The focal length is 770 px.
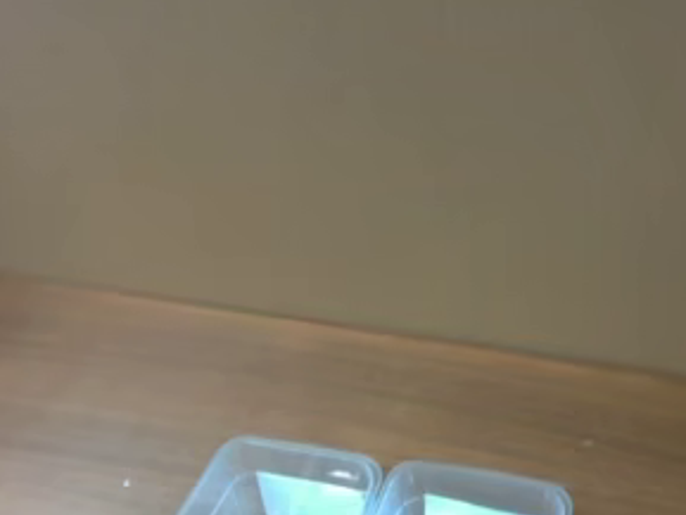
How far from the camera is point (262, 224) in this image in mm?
815

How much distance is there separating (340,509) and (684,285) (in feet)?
1.168

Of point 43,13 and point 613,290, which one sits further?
point 43,13

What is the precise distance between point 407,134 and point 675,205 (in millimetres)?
236

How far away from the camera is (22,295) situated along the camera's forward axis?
98.5 centimetres

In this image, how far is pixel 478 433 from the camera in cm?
69.1

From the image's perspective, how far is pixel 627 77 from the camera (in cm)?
57.6

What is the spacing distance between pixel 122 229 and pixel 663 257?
0.585m

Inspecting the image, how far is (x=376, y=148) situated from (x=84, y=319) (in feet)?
1.426

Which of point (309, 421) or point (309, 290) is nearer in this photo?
point (309, 421)

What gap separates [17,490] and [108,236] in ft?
1.029

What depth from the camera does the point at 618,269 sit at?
676mm

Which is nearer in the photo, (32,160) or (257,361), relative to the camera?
(257,361)

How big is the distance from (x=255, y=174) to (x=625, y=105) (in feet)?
1.186

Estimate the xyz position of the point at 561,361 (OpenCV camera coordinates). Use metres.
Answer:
(0.221, 0.105, 0.755)

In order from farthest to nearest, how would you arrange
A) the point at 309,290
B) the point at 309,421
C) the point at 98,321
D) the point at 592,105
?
the point at 98,321 > the point at 309,290 > the point at 309,421 > the point at 592,105

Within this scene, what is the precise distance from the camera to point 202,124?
76.7 centimetres

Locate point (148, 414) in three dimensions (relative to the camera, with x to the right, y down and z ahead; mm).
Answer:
(-190, 156, 775)

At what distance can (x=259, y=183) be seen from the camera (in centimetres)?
78.3

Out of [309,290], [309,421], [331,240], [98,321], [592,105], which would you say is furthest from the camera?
[98,321]

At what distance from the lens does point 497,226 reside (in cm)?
70.3

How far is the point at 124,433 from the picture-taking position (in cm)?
75.6

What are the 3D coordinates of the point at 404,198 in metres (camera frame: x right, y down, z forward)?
(0.059, -0.055, 0.723)
